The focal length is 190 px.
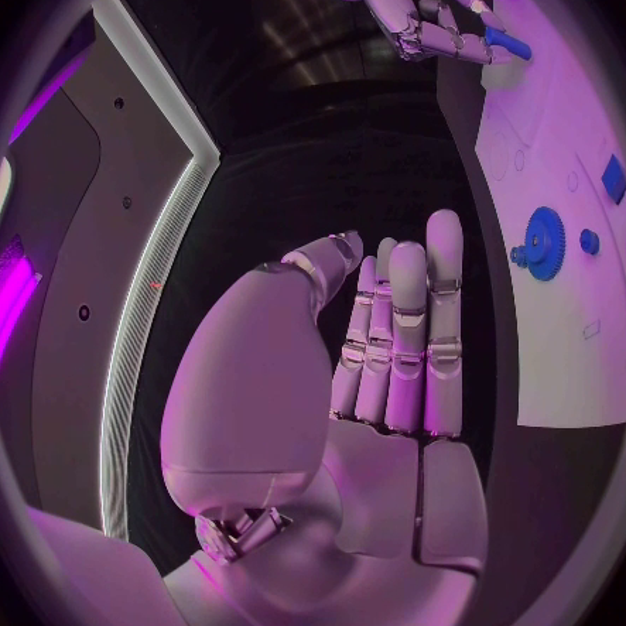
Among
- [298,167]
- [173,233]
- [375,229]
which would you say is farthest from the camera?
[173,233]

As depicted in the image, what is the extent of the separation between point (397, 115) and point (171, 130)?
1799 mm

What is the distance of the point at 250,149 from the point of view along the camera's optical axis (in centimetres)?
121.4

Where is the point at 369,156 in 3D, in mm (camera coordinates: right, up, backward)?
(267, 597, -780)

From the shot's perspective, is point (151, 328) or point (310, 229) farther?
point (151, 328)

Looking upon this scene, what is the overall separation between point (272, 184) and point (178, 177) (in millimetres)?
1008

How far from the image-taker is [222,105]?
1.13 m

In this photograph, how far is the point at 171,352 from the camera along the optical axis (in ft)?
3.25

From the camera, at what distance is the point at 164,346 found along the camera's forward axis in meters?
1.03

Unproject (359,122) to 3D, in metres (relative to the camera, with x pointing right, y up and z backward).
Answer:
(0.259, 0.858, -0.864)

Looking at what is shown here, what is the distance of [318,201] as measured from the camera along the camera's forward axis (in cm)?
82.3

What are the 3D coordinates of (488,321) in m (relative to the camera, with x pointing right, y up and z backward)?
(0.538, -0.024, -0.448)

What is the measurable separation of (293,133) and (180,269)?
1.07 metres

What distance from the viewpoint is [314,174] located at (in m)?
0.88

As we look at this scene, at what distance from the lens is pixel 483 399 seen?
40.3 centimetres

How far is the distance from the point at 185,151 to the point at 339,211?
1573 millimetres

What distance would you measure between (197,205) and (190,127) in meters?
0.64

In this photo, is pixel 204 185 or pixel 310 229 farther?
pixel 204 185

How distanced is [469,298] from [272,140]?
137.6cm

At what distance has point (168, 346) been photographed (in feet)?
3.33

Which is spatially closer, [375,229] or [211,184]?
[375,229]

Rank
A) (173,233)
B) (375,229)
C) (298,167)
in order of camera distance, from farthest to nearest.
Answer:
(173,233) → (298,167) → (375,229)

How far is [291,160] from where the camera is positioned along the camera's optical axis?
0.98 meters
